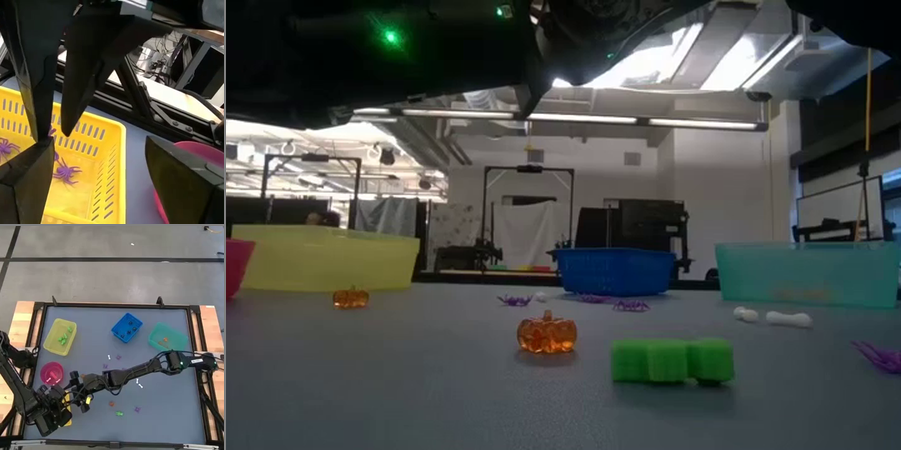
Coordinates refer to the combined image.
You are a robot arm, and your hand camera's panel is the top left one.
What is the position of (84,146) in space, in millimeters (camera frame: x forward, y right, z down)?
(230, -31, 40)

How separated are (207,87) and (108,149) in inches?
87.70

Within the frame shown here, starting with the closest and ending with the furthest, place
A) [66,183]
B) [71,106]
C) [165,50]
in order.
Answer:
[71,106]
[66,183]
[165,50]

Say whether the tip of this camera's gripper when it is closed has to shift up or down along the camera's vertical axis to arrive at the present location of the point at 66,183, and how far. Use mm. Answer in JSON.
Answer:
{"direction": "down", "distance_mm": 55}

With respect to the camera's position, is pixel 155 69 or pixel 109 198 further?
pixel 155 69

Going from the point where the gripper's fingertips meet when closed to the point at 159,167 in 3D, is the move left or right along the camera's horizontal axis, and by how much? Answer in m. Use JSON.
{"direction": "right", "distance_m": 0.027}

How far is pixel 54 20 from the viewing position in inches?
2.88

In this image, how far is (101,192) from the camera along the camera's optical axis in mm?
187

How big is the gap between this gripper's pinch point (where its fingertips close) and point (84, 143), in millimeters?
123

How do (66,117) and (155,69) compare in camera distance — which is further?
(155,69)

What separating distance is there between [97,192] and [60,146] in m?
0.07

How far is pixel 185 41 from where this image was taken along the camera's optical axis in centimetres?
193.6

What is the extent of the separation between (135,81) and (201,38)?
124.8 cm

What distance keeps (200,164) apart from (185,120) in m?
0.29

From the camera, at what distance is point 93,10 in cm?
10.8

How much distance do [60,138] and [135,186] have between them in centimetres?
10.3

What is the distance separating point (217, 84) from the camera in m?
2.27

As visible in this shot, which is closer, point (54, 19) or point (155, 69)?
point (54, 19)

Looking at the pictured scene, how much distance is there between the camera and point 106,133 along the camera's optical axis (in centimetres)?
22.1

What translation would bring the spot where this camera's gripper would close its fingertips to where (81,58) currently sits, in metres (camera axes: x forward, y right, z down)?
(0.005, -0.012, -0.049)

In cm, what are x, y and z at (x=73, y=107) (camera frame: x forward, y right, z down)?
(11.7, -2.3, -0.3)

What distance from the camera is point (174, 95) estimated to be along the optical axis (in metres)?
0.45

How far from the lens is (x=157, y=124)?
1.029 ft

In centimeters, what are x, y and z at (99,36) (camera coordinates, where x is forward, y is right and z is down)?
(10.5, -0.7, -3.9)

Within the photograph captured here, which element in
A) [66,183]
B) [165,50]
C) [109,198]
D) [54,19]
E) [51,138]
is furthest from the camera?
[165,50]

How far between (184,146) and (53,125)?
154 millimetres

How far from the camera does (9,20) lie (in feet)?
0.27
